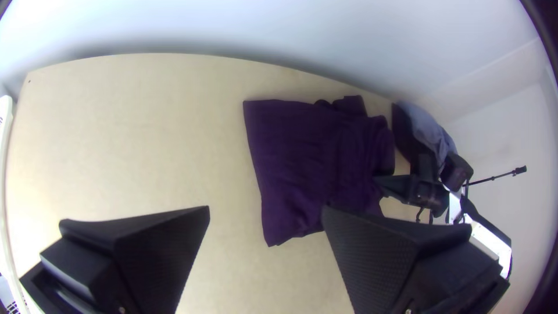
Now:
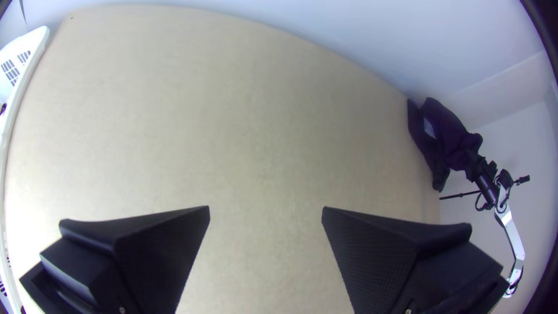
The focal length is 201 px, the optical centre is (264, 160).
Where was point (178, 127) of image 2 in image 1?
[137, 202]
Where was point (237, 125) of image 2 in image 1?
[192, 191]
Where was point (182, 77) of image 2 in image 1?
[133, 146]
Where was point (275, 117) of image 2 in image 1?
[231, 173]
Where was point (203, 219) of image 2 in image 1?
on the gripper
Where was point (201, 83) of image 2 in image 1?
[152, 150]
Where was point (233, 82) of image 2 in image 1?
[184, 143]
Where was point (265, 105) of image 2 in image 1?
[220, 162]
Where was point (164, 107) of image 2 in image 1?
[122, 183]
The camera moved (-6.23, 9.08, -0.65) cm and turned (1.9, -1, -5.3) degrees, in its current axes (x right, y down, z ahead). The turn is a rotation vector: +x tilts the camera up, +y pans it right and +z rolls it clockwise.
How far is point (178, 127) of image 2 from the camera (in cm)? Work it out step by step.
Match in image 1: (137, 202)
Lens distortion: too large to triangulate
Depth by eye ≈ 23.7 cm
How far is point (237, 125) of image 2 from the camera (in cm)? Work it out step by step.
Match in image 1: (192, 191)
Lens distortion: small
Without the rotation = (192, 191) rotated by (-1.9, 1, 5.3) degrees = (193, 191)
Disparity in y = 191 - 125 = 66 px
Pixels from centre = 191 - 160 = 31 px
Depth = (focal length * move down - pixels from centre * move ahead) / disparity = (201 * 9.08 - 31 * (-0.65)) / 66 = (1825.08 - (-20.15)) / 66 = 1845.23 / 66 = 28.0 cm
